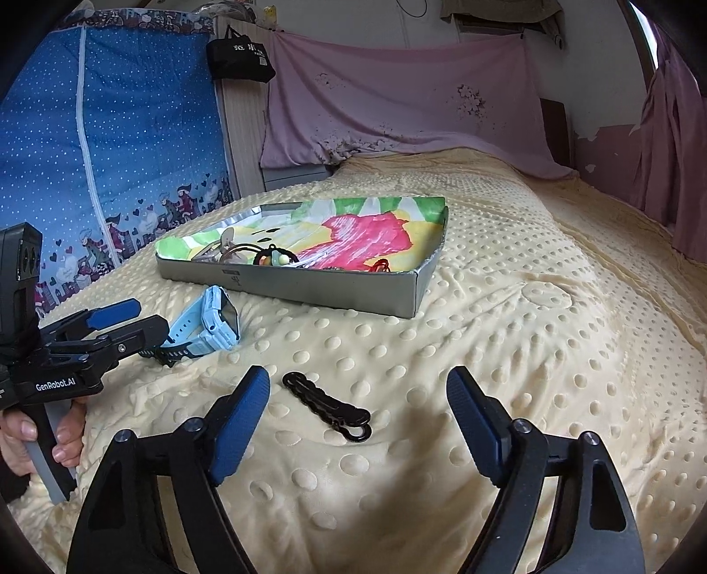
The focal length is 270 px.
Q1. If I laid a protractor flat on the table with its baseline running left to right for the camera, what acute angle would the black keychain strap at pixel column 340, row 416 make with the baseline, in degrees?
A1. 38

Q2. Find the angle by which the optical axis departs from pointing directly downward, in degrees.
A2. 61

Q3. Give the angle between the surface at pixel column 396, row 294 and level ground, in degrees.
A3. 90

